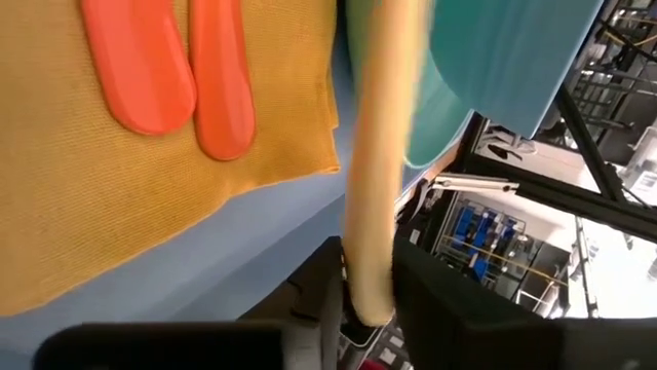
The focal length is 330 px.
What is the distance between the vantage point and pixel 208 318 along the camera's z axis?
0.131m

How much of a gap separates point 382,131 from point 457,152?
51.0cm

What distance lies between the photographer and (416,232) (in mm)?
629

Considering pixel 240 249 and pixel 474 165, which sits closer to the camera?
pixel 240 249

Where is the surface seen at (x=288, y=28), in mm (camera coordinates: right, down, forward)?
(-13, -51, 105)

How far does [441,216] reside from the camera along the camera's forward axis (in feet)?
1.988

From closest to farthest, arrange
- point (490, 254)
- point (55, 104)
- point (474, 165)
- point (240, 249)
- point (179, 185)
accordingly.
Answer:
point (55, 104) < point (179, 185) < point (240, 249) < point (474, 165) < point (490, 254)

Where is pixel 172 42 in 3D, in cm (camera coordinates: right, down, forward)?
(-3.5, -3.3, 7.4)

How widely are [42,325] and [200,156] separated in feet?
0.172

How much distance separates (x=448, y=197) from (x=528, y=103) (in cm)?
43.4

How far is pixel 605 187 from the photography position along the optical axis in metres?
0.465

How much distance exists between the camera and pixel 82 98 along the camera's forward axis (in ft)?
0.216

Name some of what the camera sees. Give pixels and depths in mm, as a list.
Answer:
- yellow napkin (122, 195): 78 mm

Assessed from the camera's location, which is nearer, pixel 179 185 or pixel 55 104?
pixel 55 104

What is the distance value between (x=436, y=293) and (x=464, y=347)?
13 millimetres

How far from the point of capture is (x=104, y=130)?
7.0 cm

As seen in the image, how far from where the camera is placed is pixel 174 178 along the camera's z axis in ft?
0.283

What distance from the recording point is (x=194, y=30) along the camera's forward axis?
7.8 centimetres
